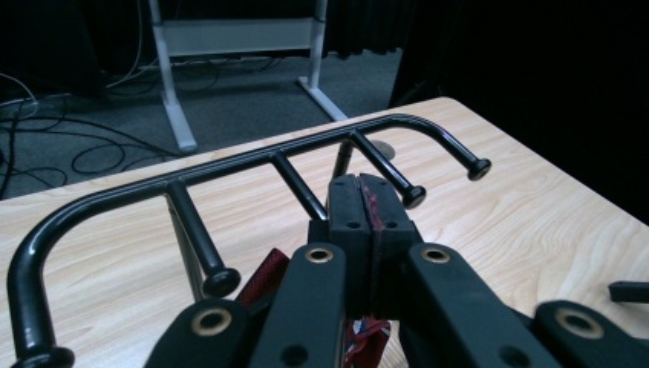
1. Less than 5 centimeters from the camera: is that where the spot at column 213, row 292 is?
no
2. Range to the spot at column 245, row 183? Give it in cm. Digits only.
39.8
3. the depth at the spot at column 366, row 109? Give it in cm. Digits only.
180.2
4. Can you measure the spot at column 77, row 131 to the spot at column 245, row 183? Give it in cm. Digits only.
139.4
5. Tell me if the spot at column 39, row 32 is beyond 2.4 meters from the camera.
no
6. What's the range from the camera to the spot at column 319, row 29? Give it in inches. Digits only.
61.8
